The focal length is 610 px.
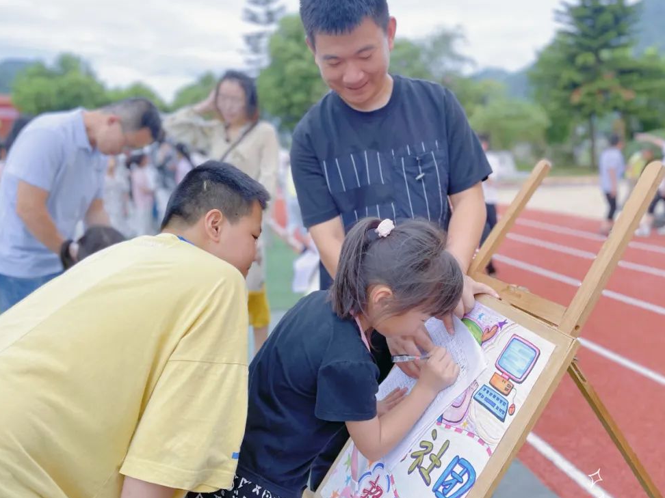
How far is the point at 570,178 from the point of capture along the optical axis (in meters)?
26.6

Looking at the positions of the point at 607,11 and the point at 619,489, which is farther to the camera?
the point at 607,11

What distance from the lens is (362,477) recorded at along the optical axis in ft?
5.39

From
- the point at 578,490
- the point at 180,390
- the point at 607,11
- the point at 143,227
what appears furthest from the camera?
the point at 607,11

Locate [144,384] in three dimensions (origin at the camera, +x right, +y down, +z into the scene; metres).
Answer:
(-0.37, 0.27, 1.22)

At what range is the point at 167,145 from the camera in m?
7.53

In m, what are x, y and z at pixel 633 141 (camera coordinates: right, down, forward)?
(16.24, -5.79, 33.10)

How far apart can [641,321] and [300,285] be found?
120 inches

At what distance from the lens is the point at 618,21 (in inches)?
1331

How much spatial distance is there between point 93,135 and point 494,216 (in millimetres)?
3972

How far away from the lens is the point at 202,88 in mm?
67725

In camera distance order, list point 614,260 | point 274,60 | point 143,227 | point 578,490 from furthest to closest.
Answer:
point 274,60 → point 143,227 → point 578,490 → point 614,260

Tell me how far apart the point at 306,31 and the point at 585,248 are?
870 cm

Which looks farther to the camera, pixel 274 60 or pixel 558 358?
pixel 274 60

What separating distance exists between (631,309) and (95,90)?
56786 millimetres

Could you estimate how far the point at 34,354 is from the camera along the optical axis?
1143mm

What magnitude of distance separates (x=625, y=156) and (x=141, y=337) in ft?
112

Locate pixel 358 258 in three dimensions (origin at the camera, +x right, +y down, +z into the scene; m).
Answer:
(0.06, 0.02, 1.46)

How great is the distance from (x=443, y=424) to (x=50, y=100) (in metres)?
57.7

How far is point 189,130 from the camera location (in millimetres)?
4262

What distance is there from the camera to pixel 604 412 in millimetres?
1597

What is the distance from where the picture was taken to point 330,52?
178cm
